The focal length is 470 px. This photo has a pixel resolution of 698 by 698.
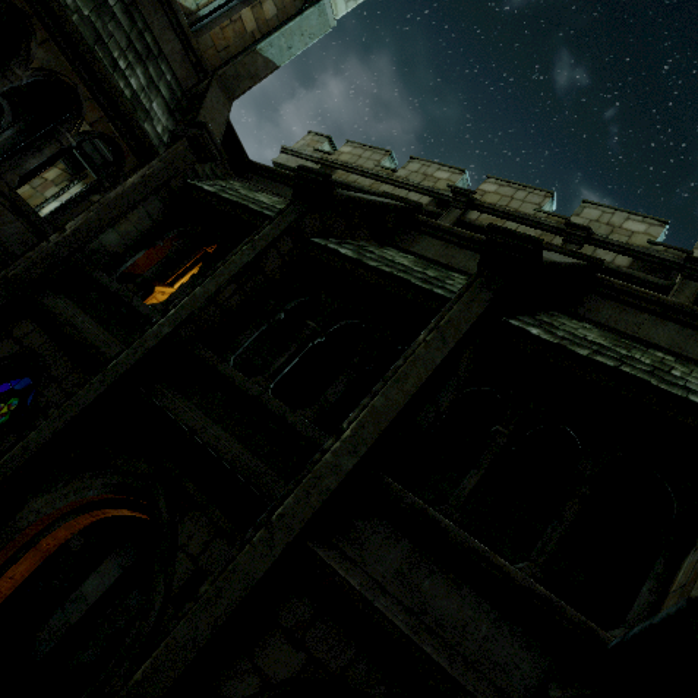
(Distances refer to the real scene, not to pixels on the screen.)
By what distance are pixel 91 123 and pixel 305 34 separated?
5.83 metres

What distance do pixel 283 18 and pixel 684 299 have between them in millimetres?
11016

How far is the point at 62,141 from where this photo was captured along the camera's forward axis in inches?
332

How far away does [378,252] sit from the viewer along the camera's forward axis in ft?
25.8

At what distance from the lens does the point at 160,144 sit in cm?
928

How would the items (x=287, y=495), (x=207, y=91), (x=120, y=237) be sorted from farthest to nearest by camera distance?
1. (x=207, y=91)
2. (x=120, y=237)
3. (x=287, y=495)

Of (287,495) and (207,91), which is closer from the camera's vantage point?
(287,495)

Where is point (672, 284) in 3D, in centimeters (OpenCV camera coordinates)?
(728, -144, 1005)

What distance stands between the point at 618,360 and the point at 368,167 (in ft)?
43.0

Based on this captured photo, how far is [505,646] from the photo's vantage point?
11.4 feet

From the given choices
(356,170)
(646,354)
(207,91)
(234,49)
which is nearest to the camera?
(646,354)

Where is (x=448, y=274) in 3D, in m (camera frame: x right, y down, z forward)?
(1.62, -1.18, 7.50)

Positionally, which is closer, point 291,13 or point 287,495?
point 287,495

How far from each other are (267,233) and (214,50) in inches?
230

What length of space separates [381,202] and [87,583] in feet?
30.8

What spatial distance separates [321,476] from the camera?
4.64m

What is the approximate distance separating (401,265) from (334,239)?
1396mm

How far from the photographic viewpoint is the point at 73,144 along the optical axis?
8588 mm

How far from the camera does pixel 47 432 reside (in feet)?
20.2

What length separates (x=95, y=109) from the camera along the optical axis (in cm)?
858

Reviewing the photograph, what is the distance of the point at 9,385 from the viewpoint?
7.87 meters

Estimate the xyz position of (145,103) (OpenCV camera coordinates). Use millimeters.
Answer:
(-3566, -4340, 9073)
